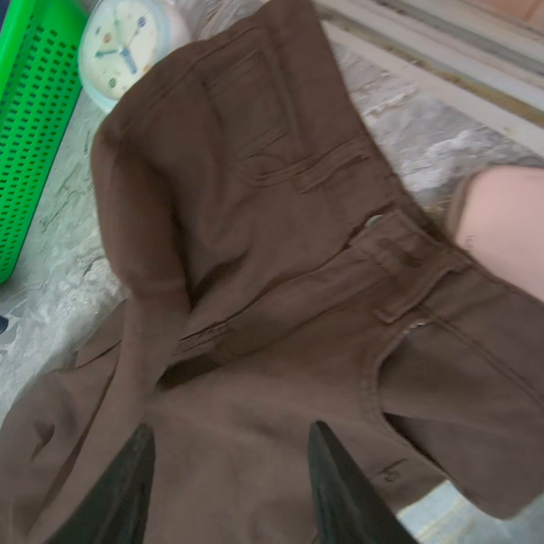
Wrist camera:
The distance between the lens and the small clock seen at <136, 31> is 0.255 m.
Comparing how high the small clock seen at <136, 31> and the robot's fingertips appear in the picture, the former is higher.
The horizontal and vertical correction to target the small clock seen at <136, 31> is 0.073 m left and 0.138 m up.
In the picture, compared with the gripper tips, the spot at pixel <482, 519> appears lower.
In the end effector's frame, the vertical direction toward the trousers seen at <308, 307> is down.
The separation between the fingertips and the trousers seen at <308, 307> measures 0.146 m.
